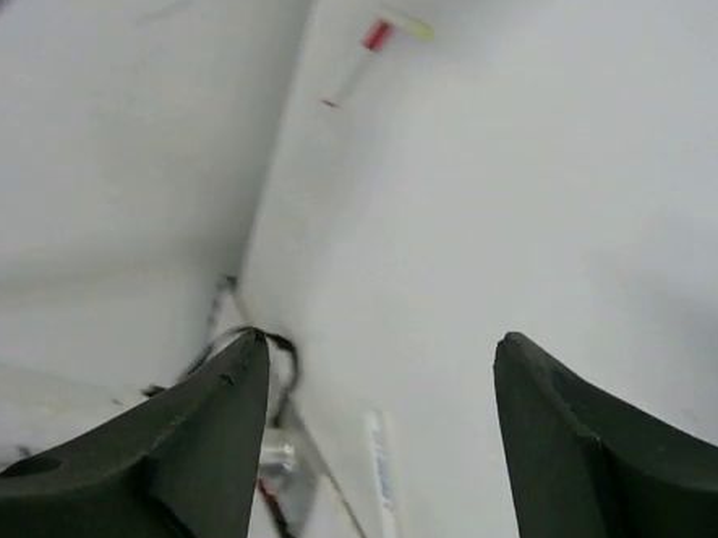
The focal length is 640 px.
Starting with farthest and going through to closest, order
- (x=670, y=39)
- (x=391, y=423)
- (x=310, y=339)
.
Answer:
(x=310, y=339), (x=391, y=423), (x=670, y=39)

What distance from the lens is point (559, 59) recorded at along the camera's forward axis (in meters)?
0.414

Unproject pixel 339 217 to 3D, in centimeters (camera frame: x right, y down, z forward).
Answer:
(-2.0, -5.4, 67.0)

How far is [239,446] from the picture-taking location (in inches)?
4.67

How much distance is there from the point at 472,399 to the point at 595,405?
1.214 feet

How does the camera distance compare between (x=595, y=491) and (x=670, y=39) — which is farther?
(x=670, y=39)

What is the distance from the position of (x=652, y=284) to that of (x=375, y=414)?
11.61 inches

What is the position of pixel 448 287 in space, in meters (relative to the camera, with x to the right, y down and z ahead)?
(0.069, 0.014, 0.493)

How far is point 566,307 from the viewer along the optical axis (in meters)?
0.388

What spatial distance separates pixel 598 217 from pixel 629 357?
0.085m

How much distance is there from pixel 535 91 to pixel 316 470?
0.423 meters

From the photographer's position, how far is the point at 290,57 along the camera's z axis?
893 millimetres

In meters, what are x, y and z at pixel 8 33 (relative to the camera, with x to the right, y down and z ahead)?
(-0.410, -0.276, 0.756)

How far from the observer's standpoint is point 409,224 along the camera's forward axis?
553mm

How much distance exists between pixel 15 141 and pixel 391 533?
2.153ft

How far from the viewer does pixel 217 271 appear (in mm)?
997

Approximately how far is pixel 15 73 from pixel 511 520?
2.441ft

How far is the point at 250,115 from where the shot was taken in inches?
35.82

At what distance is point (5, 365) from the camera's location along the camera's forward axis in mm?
558

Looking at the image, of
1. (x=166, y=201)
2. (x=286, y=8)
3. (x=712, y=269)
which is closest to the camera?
(x=712, y=269)

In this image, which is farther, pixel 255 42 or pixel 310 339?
pixel 255 42

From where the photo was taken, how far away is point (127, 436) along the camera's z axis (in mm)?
89

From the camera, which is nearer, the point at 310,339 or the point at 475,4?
the point at 475,4
